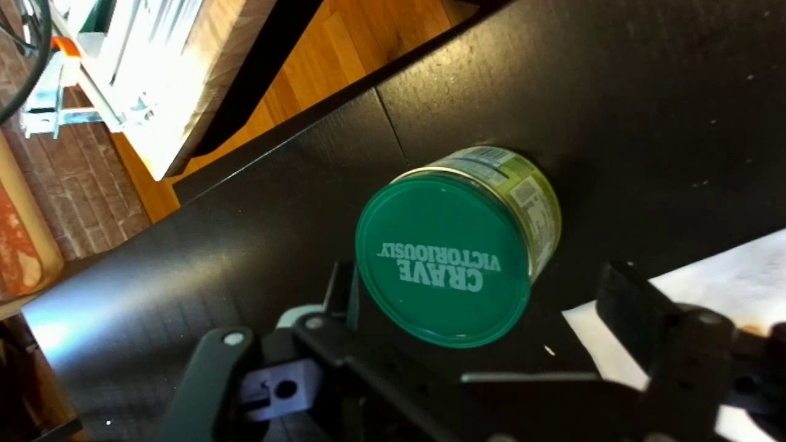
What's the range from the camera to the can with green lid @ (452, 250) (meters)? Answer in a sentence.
The can with green lid @ (452, 250) sits 0.207 m from the camera.
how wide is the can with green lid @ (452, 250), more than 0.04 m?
Yes
